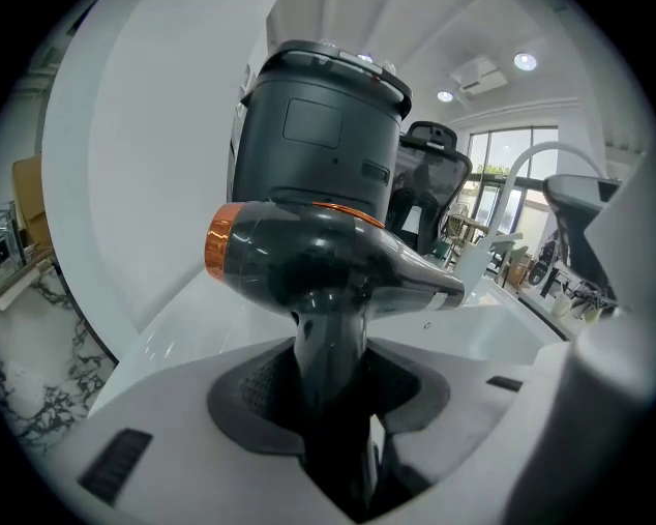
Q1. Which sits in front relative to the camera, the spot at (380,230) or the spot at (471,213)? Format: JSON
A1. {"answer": "spot at (380,230)"}

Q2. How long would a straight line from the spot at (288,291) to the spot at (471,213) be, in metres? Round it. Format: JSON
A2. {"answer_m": 6.30}

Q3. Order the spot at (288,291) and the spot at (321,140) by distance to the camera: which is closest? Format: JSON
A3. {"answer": "spot at (288,291)"}

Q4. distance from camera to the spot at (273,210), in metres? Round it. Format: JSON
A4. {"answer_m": 0.09}

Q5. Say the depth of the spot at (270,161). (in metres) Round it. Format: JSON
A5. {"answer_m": 0.36}

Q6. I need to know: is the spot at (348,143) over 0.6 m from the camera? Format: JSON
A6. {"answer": false}

